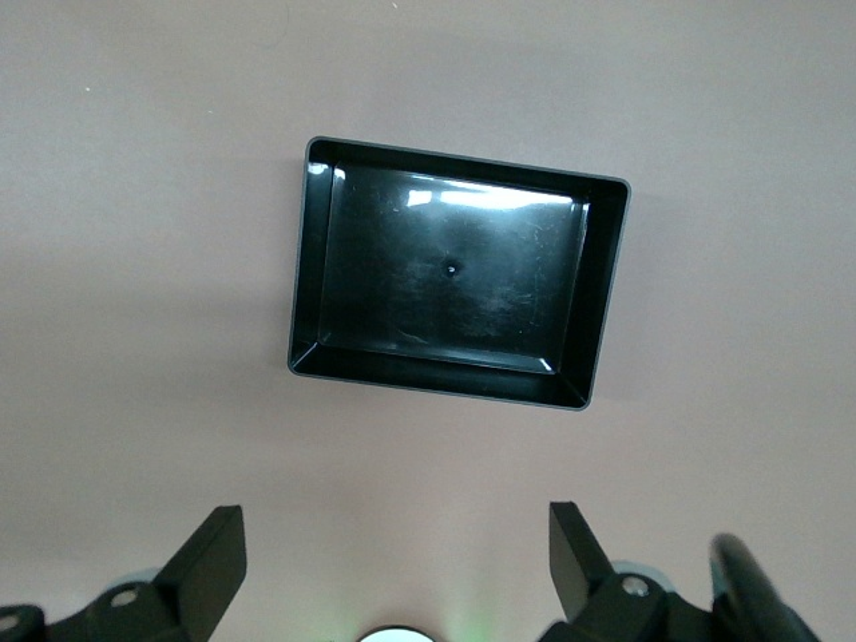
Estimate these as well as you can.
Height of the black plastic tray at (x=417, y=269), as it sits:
8 centimeters
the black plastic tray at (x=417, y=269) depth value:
62 centimeters
